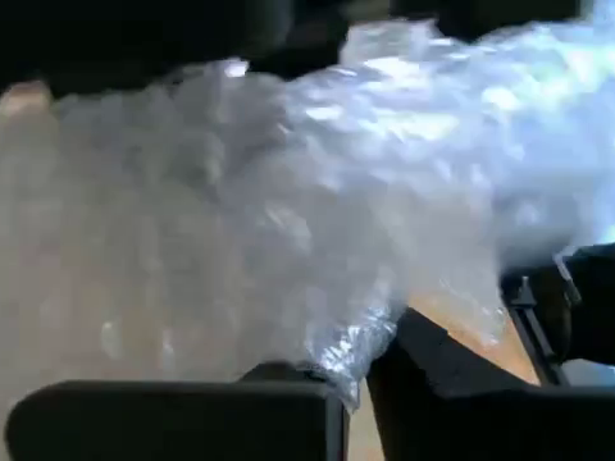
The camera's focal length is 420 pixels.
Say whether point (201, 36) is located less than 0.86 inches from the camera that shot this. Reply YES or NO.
NO

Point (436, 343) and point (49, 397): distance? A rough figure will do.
The distance is about 2 inches.

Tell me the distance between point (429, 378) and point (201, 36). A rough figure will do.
It comes to 2 inches.

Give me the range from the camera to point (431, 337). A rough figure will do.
Approximately 3 inches.

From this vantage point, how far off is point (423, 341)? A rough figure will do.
Its depth is about 3 inches.

